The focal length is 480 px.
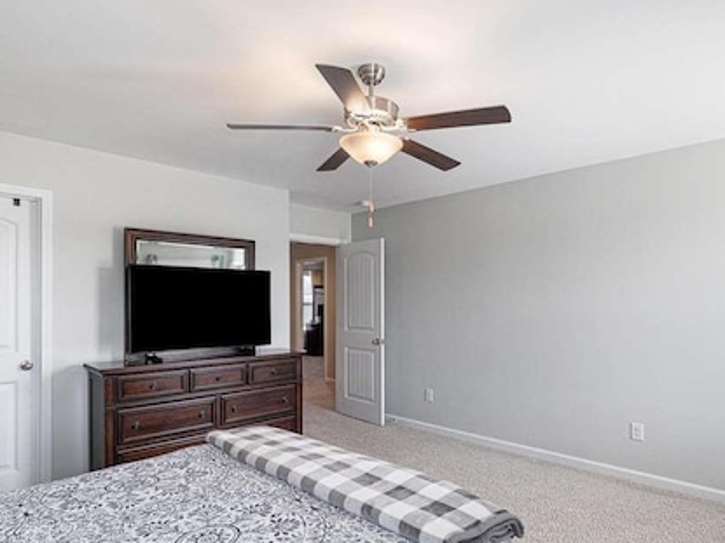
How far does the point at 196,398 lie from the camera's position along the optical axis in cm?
331

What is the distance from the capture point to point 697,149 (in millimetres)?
3142

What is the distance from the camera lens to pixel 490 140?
318 cm

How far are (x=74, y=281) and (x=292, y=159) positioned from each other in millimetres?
1728

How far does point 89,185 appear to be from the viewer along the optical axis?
136 inches

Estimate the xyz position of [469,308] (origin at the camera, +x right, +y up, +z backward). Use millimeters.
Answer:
(1001, -351, -4395)

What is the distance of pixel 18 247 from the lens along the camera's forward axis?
10.6ft

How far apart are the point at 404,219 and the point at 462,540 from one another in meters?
4.07

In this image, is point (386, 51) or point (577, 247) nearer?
point (386, 51)

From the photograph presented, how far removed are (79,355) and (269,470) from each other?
89.8 inches

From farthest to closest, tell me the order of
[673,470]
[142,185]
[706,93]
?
[142,185] → [673,470] → [706,93]

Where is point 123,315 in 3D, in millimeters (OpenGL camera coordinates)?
(-1731, -329, -3538)

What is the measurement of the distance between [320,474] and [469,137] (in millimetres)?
2337

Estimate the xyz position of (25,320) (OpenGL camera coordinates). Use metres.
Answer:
(-2.21, -0.33, -3.22)

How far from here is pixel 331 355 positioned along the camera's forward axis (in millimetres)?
7556

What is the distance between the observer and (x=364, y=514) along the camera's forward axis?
54.0 inches

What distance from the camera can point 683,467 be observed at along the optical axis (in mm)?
3071

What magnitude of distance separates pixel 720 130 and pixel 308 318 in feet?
27.9

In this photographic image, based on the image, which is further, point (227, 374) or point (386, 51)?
point (227, 374)

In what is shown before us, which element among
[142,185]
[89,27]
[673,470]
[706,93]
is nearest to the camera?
[89,27]

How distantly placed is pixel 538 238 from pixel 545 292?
455mm

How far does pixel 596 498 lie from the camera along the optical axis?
2.97 m

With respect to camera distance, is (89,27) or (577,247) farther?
(577,247)
